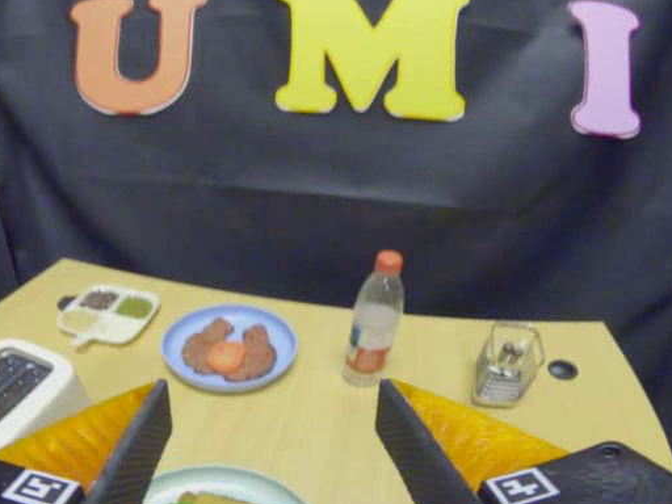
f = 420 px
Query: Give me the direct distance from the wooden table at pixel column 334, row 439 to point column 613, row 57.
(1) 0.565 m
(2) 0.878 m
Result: 2
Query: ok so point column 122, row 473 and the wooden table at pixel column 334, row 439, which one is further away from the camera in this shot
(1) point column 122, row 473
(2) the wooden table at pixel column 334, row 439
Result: 2
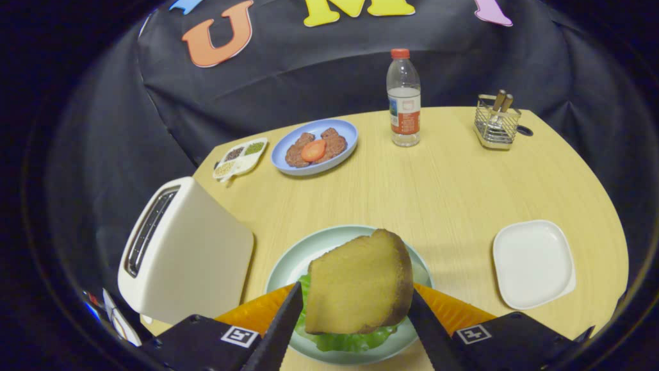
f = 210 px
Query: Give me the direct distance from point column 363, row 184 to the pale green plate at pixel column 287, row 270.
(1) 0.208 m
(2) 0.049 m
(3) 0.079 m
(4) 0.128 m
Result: 1
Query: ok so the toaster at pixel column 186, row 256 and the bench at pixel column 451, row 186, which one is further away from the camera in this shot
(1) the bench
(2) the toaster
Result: 1
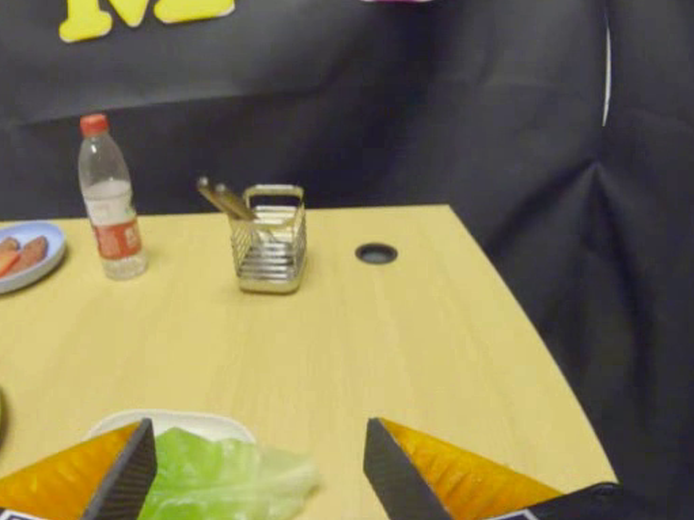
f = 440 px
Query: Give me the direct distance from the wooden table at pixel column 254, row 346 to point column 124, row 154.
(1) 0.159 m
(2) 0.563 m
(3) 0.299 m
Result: 2
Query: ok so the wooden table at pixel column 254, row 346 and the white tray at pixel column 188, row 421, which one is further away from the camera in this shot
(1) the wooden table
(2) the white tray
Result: 1
